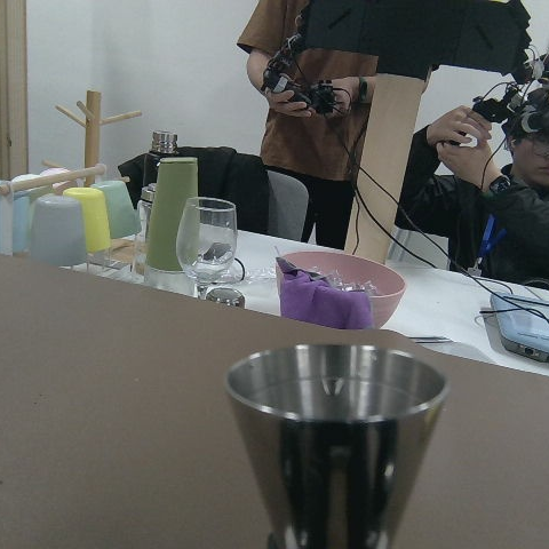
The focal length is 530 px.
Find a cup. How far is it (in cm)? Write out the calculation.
Position in the image: (305, 446)
Endpoints: (246, 446), (426, 446)
Apparent size = 426 - 246 = 180 px
True size ~ 4.1 cm
Depth = focal length * true size / apparent size = 530 * 4.1 / 180 = 12.1 cm
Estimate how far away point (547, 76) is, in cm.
104.6
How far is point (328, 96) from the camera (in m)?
1.332
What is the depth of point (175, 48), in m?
2.441
